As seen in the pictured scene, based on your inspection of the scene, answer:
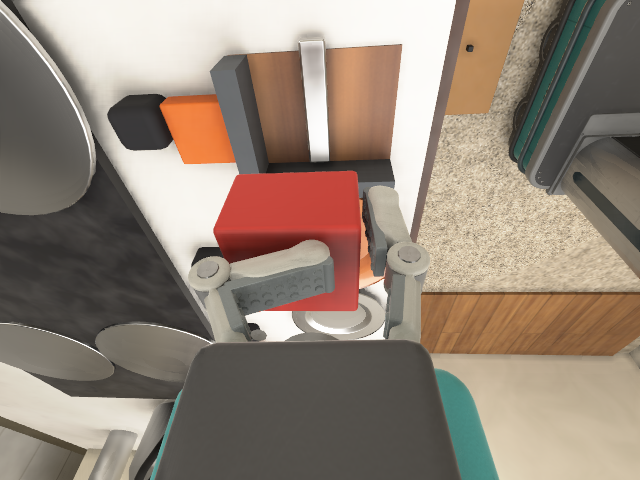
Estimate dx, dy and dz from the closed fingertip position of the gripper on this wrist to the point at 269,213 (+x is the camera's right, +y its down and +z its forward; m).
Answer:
(-0.020, -0.001, -0.014)

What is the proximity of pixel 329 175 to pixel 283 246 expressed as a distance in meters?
0.04

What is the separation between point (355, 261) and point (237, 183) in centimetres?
5.5

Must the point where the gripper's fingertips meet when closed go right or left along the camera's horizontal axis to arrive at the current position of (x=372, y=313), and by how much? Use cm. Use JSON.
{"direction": "right", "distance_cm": 7.0}

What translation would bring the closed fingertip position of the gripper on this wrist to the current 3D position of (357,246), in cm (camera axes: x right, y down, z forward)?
(1.1, 1.0, -1.6)

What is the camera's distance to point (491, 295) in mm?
1894

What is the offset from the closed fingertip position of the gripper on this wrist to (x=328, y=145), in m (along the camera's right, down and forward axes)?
(0.005, -0.069, 0.129)

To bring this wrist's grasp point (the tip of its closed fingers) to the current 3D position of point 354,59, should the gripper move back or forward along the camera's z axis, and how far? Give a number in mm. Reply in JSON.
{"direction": "forward", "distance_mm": 92}

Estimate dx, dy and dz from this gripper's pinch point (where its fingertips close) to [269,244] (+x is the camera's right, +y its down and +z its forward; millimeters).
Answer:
(-19, 9, -15)

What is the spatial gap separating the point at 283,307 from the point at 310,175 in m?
0.06

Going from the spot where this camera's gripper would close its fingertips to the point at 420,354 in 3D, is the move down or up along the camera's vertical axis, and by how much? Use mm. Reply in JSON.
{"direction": "down", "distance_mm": 22}

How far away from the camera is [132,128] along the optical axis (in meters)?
0.23

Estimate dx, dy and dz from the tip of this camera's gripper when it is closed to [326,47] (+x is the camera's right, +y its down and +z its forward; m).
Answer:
(0.002, -0.124, 0.089)

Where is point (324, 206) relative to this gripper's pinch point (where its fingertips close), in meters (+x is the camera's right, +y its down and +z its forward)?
(-0.001, -0.004, -0.013)

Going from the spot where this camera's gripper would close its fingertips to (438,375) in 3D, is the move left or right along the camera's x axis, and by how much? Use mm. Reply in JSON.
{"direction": "right", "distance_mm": 20}

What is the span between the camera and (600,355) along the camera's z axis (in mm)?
2373

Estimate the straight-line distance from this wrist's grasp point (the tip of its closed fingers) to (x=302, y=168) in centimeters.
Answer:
15.3

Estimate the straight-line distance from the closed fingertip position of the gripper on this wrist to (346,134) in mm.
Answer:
153

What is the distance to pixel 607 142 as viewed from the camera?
879mm

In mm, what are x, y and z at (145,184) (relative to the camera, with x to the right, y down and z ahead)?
(-169, -54, 297)
